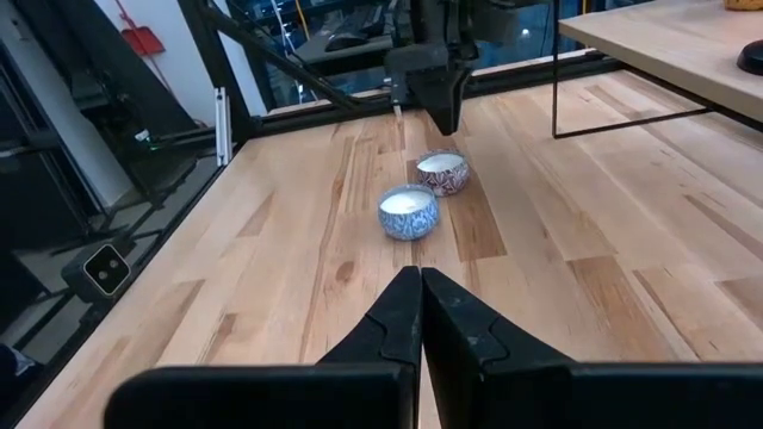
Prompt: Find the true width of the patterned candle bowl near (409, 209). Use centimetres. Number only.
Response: 6.1

